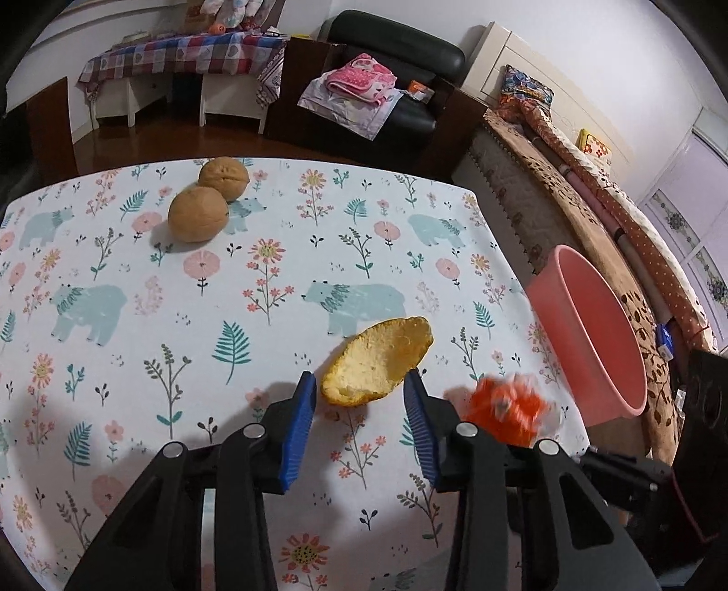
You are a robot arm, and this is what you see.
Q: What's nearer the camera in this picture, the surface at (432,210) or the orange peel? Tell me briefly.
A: The orange peel is closer.
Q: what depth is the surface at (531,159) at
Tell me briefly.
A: 0.753 m from the camera.
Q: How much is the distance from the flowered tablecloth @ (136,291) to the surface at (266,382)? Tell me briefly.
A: About 0.094 m, straight-line.
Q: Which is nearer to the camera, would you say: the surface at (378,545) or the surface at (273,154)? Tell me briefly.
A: The nearer one is the surface at (378,545).
